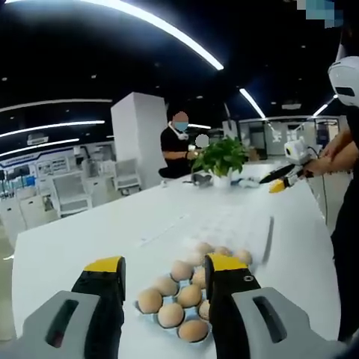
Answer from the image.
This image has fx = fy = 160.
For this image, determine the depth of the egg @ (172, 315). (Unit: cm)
Looks like 17.0 cm.
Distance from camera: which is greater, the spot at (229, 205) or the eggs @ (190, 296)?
The more distant is the spot at (229, 205).
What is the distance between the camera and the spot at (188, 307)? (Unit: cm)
Roughly 19.3 cm from the viewpoint.
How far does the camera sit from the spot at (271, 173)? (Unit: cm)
It's roughly 45.3 cm from the lens.
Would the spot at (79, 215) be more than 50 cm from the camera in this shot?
yep
